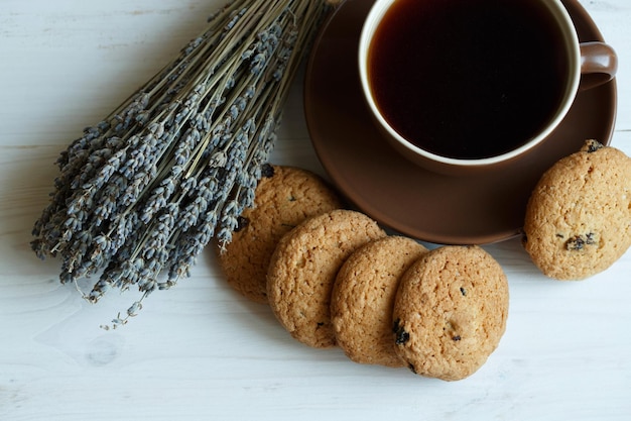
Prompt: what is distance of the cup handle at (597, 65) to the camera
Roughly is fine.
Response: 17 in

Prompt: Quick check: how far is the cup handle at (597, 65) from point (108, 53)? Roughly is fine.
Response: 10 in

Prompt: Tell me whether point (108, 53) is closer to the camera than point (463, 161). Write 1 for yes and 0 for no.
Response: 0

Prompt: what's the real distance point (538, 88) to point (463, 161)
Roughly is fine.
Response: 2 in

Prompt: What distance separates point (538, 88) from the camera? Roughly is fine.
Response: 17 in

